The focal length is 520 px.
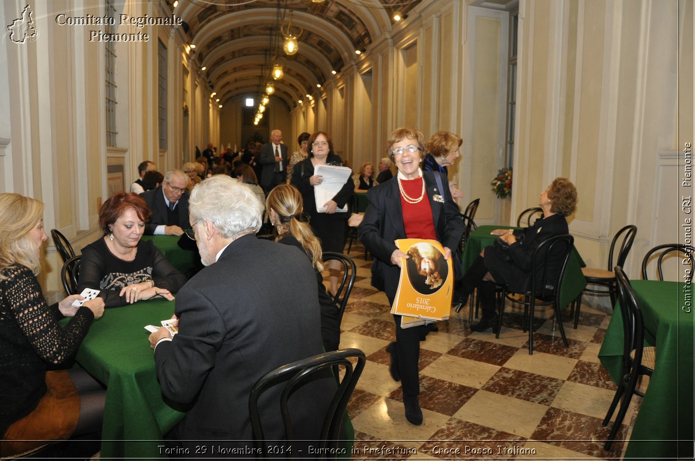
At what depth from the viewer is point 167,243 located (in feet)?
13.0

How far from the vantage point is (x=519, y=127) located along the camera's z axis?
6508 millimetres

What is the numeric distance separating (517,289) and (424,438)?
1.81 meters

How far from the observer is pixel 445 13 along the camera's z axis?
862cm

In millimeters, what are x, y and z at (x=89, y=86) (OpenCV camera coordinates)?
(-2366, -1320, 4754)

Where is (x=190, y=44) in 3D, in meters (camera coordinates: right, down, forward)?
(-3.80, -4.49, 12.52)

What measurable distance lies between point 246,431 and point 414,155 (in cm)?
175

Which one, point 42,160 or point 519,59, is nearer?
point 42,160

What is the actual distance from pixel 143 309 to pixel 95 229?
294 centimetres

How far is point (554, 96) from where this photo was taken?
18.7 feet

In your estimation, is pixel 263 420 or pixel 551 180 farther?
pixel 551 180

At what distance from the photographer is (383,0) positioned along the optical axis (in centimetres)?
1080

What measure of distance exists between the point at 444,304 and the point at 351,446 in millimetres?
1057

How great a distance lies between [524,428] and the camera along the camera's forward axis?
2.76 m

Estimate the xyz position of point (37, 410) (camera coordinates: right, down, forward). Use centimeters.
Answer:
(-111, 65, 185)

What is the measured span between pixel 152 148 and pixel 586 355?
274 inches

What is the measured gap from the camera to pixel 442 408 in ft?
9.80

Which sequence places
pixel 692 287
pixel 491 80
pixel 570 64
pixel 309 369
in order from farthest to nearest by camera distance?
pixel 491 80
pixel 570 64
pixel 692 287
pixel 309 369

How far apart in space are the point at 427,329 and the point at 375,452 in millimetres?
882

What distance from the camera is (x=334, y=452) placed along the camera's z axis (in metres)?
1.64

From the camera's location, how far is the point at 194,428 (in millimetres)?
1573

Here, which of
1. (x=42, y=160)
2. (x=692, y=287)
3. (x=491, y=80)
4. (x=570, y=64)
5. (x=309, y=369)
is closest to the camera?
(x=309, y=369)
